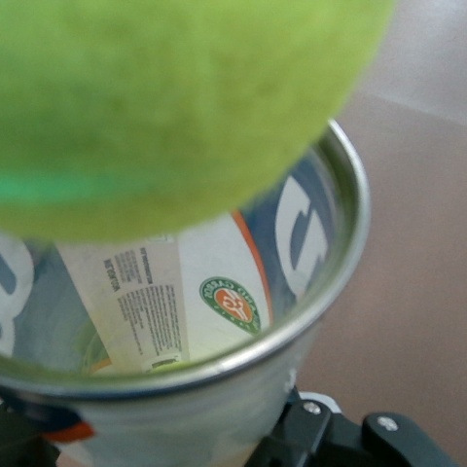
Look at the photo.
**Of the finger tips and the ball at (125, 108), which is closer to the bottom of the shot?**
the finger tips

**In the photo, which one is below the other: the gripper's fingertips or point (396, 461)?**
point (396, 461)

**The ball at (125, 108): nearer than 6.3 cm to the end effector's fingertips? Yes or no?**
no

